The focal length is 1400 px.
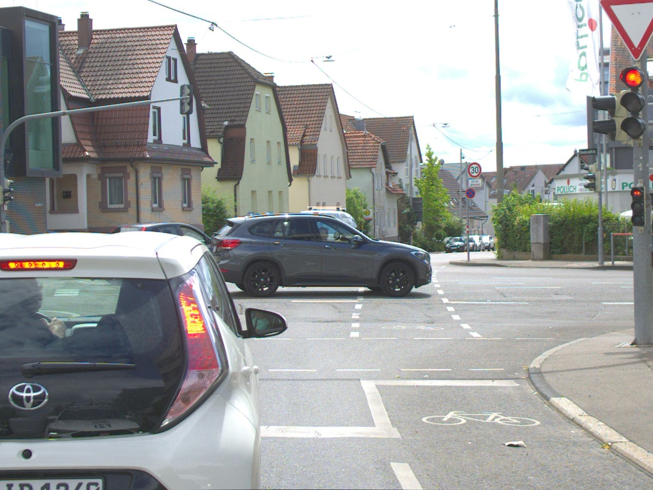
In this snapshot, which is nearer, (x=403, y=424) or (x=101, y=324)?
(x=101, y=324)

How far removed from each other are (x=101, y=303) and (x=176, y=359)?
351 millimetres

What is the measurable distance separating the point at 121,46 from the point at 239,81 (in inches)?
535

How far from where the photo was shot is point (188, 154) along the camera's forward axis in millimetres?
64576

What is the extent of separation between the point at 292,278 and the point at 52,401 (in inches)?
866

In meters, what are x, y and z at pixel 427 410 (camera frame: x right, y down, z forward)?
(0.83, 1.35, 11.52)

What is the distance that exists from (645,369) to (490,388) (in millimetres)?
1723

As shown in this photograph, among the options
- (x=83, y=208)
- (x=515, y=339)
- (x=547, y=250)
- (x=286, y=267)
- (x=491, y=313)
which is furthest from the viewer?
(x=83, y=208)

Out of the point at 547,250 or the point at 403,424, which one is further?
the point at 547,250

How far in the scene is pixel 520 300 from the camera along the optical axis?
1065 inches

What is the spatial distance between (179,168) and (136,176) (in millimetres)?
3169

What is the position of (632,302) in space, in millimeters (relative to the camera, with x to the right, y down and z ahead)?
(5912, 1106, 27135)

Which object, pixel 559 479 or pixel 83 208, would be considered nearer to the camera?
pixel 559 479

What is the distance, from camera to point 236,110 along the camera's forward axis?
3002 inches

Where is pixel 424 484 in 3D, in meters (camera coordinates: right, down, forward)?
(0.58, 1.40, 8.22)

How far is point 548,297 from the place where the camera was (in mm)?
28068

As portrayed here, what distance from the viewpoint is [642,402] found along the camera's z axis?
11.5 metres

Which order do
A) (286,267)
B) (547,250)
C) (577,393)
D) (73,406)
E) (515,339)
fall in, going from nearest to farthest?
(73,406) → (577,393) → (515,339) → (286,267) → (547,250)

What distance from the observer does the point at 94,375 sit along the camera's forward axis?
4.86 meters

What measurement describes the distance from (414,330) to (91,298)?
1509 cm

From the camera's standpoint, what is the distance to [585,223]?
47235mm

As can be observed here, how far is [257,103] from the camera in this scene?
76.4 m

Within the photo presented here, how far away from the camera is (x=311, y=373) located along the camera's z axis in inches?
557
